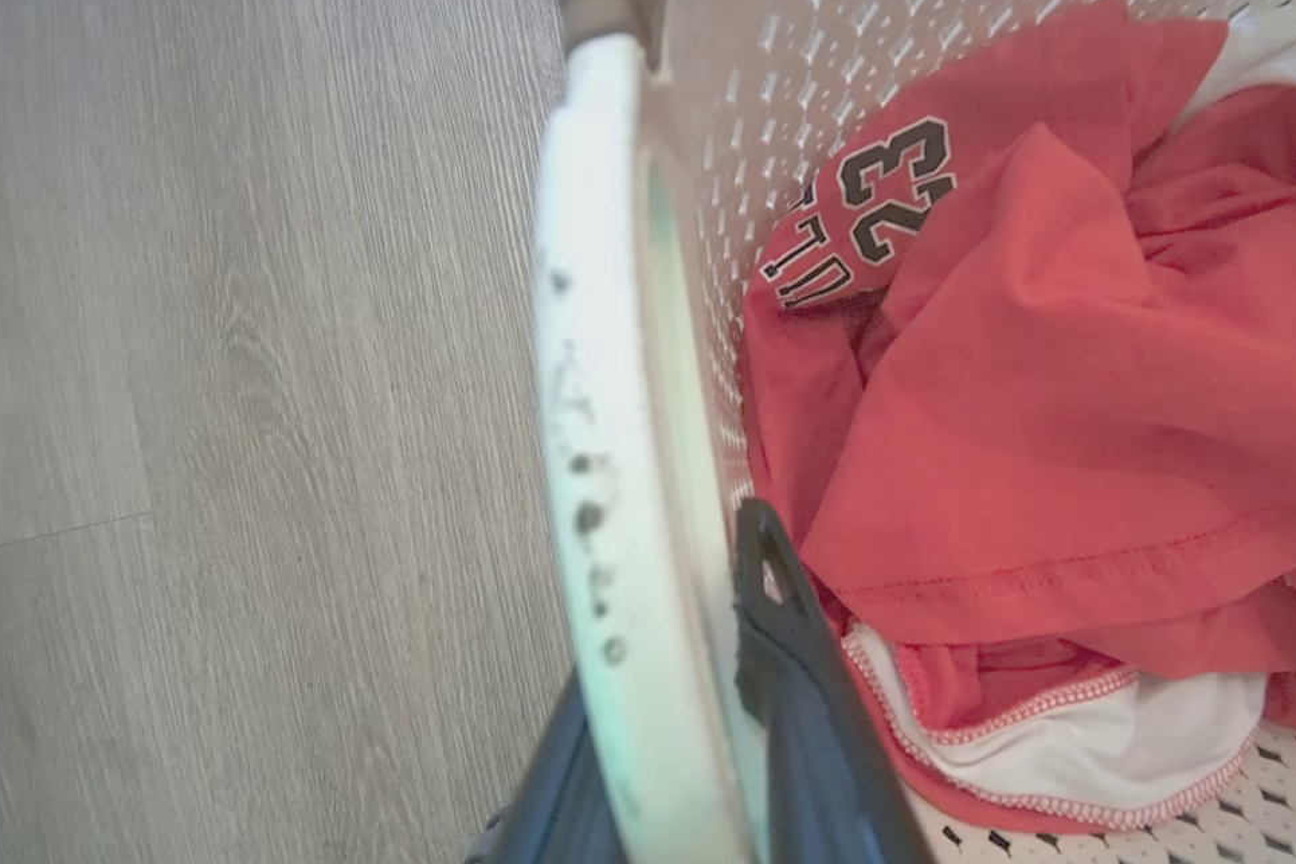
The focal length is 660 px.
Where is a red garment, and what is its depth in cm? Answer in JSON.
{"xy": [1183, 441], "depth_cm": 13.3}
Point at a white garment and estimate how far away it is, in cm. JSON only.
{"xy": [1124, 754], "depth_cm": 15.6}
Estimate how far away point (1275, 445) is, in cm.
12.9
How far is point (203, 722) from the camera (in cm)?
36.1
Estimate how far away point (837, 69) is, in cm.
15.0
